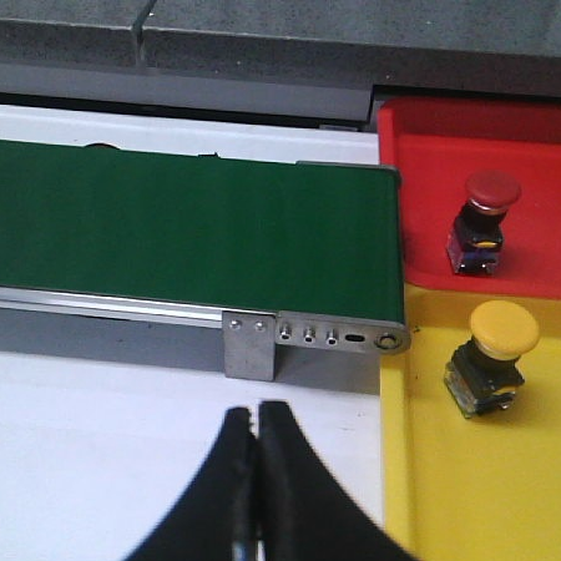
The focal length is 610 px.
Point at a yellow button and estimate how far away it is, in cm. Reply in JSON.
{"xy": [506, 333], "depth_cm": 34.6}
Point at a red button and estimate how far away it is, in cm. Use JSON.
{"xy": [495, 190], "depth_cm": 43.1}
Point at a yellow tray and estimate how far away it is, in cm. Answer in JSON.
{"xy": [525, 499], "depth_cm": 35.9}
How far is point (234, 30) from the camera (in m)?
0.56
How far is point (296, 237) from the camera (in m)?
0.41
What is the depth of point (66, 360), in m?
0.43
